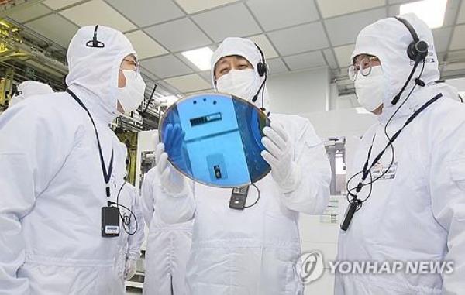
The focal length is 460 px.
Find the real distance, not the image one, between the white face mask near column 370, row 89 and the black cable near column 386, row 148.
17 cm

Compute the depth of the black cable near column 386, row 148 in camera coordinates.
120 cm

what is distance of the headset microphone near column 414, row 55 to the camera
121 cm

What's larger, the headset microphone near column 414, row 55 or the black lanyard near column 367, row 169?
the black lanyard

